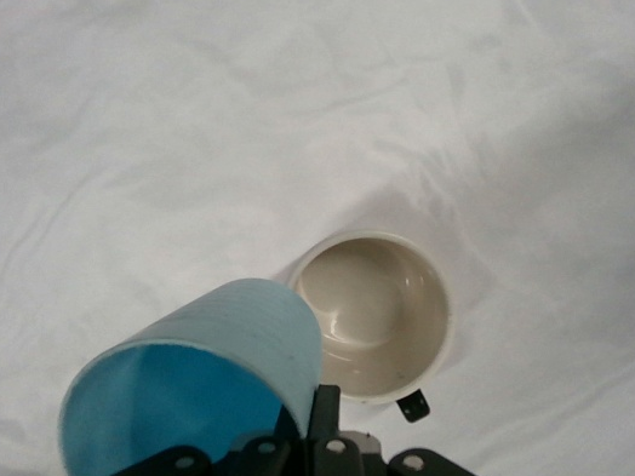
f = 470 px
From this vantage point, how far off is the blue cup at (200, 378)? No need to be exact.
0.19 m
What's the distance to the surface at (389, 9) from the camera position? No need to be exact.
0.31 m
Looking at this photo, what's the depth of the surface at (499, 466)? No need to be exact.
0.34 m
Give a pixel on the white mug, and its distance along the optical axis in m.
(372, 315), 0.33 m
